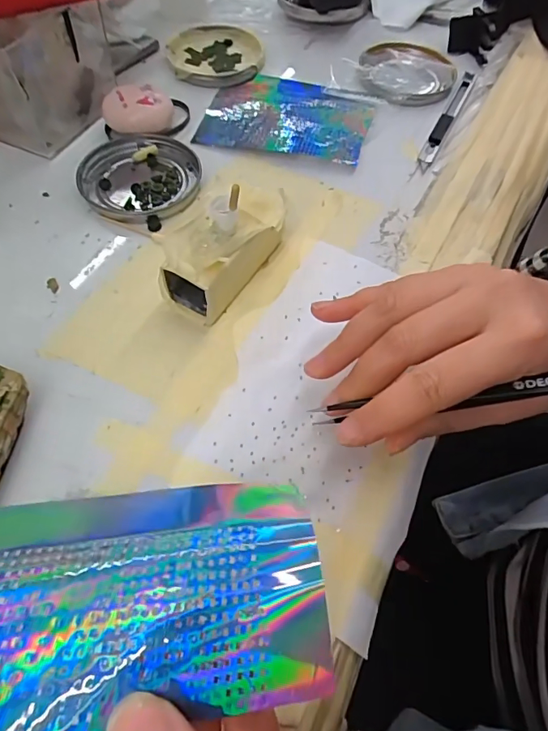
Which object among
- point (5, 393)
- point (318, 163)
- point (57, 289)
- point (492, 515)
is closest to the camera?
point (5, 393)

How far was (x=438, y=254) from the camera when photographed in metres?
0.293

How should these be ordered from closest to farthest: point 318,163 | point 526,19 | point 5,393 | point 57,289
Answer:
point 5,393 < point 57,289 < point 318,163 < point 526,19

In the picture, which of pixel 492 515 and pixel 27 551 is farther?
pixel 492 515

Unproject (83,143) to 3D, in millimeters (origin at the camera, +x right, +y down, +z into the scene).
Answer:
(-137, -160, 338)

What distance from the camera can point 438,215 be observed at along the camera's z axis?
0.309 metres

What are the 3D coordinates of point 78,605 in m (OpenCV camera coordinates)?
(-0.051, 0.062, 0.122)

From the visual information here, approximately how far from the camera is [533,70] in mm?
404

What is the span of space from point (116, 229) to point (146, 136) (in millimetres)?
86

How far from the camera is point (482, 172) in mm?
330

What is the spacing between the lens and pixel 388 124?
36.5 cm

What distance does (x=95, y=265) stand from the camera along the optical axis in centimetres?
28.0

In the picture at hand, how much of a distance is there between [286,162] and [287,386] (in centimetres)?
18.0

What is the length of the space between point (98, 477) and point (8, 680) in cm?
10.7

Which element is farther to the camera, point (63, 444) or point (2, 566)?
point (63, 444)

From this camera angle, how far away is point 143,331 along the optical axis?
258 mm

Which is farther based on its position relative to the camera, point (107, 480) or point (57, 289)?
point (57, 289)

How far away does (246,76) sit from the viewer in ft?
1.255

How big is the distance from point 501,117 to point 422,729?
0.429 meters

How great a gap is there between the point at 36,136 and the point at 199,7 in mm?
231

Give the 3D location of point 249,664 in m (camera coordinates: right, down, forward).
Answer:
(-0.006, 0.077, 0.121)

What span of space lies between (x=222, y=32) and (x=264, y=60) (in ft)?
0.189

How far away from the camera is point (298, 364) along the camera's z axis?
24.9 centimetres
